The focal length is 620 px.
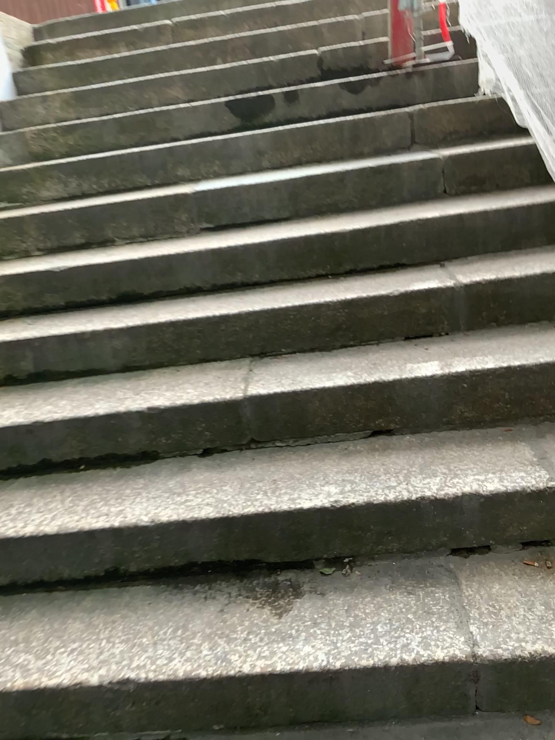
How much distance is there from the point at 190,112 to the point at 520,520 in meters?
2.70

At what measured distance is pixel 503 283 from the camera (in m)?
2.02

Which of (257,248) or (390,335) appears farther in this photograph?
(257,248)

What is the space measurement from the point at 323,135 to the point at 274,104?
0.58m

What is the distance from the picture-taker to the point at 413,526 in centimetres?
157

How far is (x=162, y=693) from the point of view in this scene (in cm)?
138

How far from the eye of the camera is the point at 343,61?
339 cm

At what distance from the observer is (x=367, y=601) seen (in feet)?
4.91

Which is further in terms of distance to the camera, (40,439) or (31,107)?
(31,107)

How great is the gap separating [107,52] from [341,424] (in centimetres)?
338

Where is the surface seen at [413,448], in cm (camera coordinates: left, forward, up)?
(-39, 177, -25)

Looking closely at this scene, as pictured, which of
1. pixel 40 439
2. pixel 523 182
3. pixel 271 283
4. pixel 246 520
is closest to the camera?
pixel 246 520

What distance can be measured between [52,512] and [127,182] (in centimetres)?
177

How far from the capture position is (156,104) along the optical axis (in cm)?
344

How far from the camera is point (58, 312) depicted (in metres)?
2.43

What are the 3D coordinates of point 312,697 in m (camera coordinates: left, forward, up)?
(-0.08, 1.35, -0.73)

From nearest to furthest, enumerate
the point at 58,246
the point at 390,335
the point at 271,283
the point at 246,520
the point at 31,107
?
the point at 246,520 → the point at 390,335 → the point at 271,283 → the point at 58,246 → the point at 31,107

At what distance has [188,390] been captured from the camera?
1.99 meters

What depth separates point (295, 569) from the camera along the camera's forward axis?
1629mm

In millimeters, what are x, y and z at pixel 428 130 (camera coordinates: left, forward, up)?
(-689, 2795, 1053)

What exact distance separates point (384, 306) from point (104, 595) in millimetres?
1220

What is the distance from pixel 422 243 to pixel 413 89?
127 centimetres

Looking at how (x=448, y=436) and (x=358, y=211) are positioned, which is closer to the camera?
(x=448, y=436)
